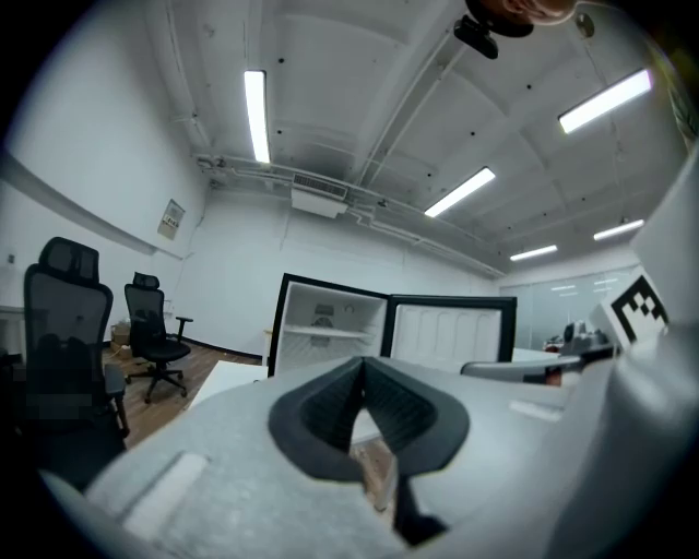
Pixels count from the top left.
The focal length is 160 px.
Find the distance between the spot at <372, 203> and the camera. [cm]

The camera is 308.4 cm from the spot at <372, 203>.

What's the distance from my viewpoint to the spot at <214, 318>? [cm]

I'd say 247.7 cm.

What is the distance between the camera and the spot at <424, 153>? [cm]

It's roughly 210.5 cm from the lens.

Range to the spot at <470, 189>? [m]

Looks like 1.878 m.

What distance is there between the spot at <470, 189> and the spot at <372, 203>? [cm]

Best guess: 175.6 cm.

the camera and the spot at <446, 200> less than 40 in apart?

no

